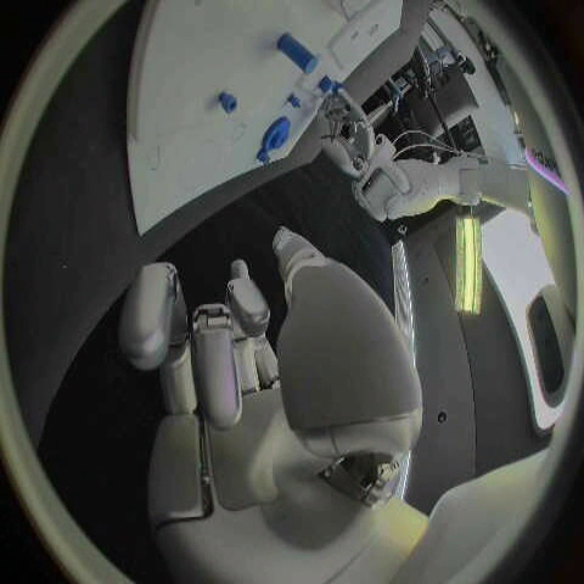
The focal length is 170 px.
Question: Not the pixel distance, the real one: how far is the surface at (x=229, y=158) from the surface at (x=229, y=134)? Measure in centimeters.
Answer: Around 4.6 centimeters

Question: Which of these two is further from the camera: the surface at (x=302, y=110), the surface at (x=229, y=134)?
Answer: The surface at (x=302, y=110)

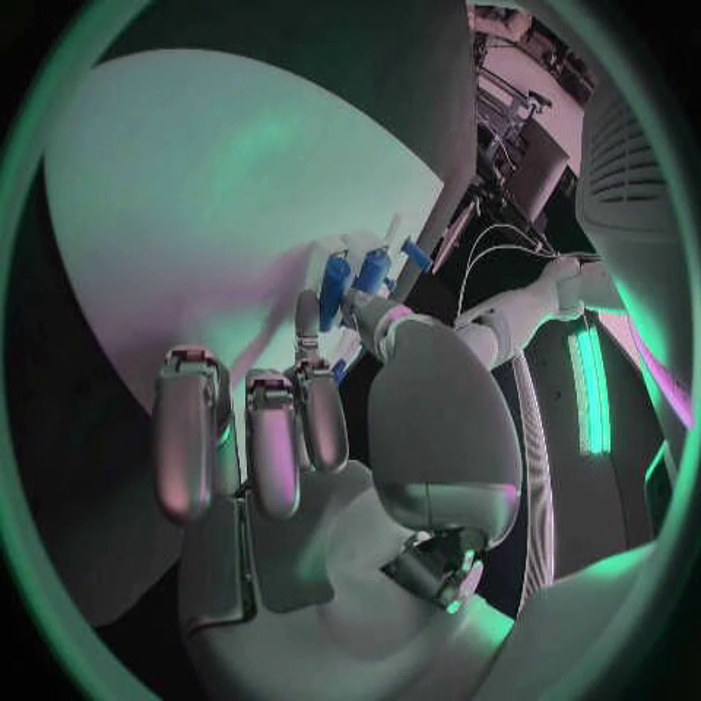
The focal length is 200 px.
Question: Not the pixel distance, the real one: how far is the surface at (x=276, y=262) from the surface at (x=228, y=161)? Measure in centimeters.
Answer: Around 5.2 centimeters

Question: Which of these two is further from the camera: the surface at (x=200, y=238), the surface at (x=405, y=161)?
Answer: The surface at (x=405, y=161)

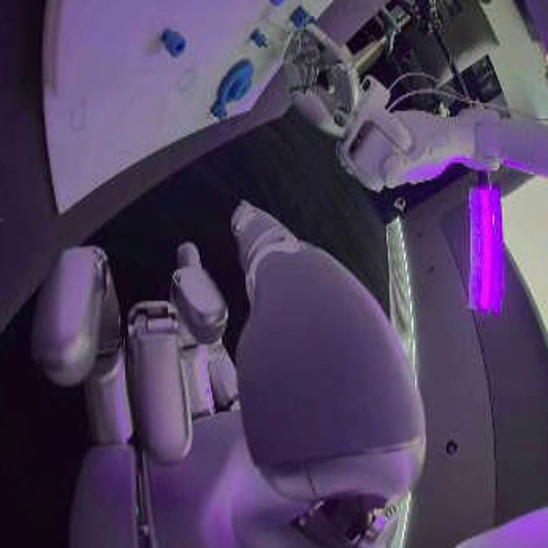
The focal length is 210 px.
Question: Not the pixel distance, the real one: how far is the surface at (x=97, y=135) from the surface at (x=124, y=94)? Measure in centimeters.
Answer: Around 3.5 centimeters

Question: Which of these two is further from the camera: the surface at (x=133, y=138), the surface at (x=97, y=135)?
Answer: The surface at (x=133, y=138)

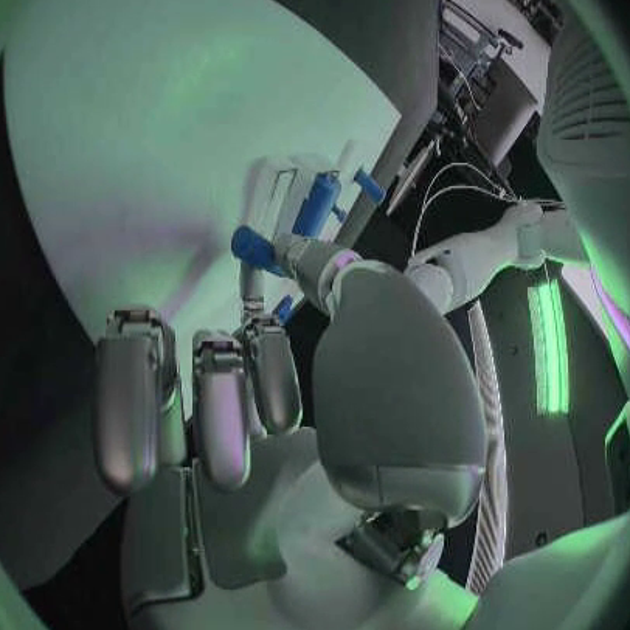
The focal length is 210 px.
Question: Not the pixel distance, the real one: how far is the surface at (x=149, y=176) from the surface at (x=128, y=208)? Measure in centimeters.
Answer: Around 1.4 centimeters

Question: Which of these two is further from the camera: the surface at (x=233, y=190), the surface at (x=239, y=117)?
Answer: The surface at (x=233, y=190)

